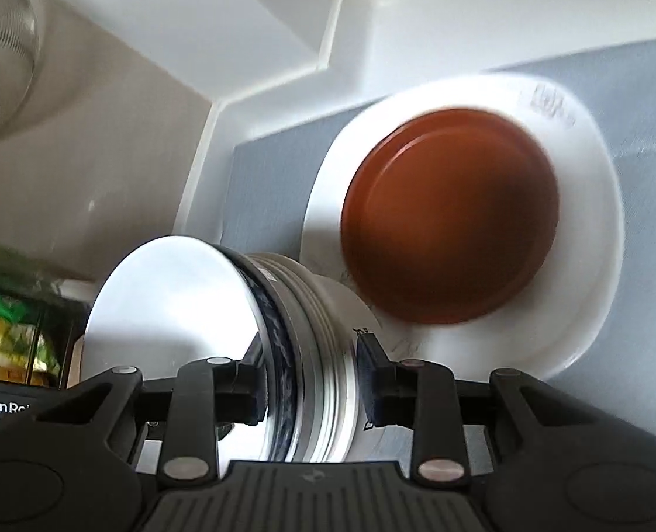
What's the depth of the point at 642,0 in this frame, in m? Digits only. 0.233
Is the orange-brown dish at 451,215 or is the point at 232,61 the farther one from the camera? point at 232,61
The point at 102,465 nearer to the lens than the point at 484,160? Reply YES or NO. YES
